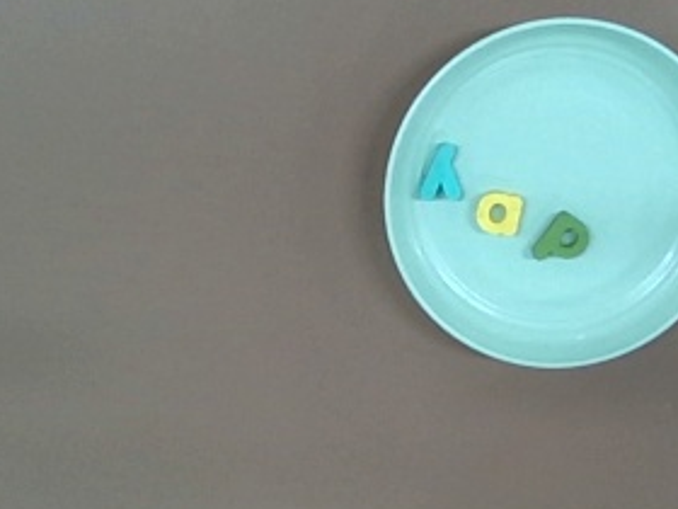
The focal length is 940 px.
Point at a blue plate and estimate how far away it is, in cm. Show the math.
Position in the image: (577, 115)
Edges: (561, 20), (561, 367)
Size in the image = 367 − 20 = 347 px
Real size ≈ 19.7 cm
Depth = focal length × real size / size in the image = 940 × 19.7 / 347 = 53.4 cm
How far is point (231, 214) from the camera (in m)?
0.540
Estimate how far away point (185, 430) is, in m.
0.578
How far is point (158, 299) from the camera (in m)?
0.553
